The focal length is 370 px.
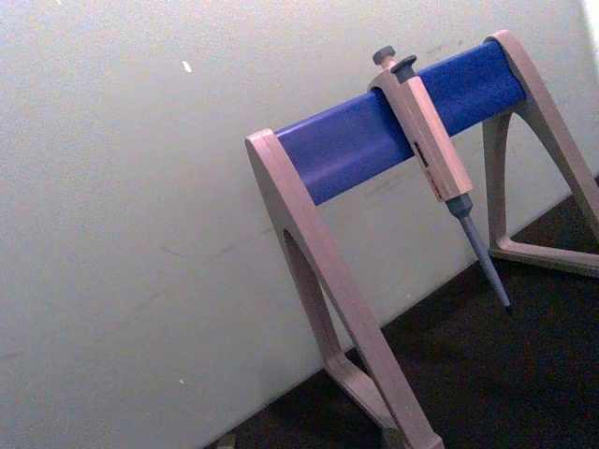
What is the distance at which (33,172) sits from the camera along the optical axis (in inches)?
12.40

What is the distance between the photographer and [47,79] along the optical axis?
0.306 metres

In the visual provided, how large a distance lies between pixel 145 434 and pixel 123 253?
0.201 metres

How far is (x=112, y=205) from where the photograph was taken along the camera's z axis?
341 millimetres

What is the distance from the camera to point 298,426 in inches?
11.87

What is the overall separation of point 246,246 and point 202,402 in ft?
0.599

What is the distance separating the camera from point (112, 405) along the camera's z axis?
0.375 metres

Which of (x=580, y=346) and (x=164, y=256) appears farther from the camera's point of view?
(x=164, y=256)

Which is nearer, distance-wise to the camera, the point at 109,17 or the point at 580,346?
the point at 580,346

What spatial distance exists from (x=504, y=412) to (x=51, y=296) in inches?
14.81

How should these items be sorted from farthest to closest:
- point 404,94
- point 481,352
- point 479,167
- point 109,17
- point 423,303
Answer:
point 479,167 → point 423,303 → point 109,17 → point 481,352 → point 404,94

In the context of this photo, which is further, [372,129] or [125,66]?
[125,66]

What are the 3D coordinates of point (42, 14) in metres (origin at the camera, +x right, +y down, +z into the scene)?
(-0.209, -0.166, 0.296)

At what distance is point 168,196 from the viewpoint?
35.5cm

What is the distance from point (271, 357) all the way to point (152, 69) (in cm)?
32.4

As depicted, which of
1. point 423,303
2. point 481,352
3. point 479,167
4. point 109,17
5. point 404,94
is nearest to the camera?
point 404,94

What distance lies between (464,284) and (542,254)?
0.240 ft

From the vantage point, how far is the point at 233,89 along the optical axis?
356 millimetres

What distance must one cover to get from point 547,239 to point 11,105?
1.668 feet

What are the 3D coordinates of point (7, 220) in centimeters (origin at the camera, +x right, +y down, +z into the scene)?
(-25.4, 0.1, 31.5)

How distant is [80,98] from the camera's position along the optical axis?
316mm

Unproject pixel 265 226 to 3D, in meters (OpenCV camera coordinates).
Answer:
(-0.038, 0.008, 0.393)

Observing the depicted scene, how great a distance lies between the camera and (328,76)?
385 mm
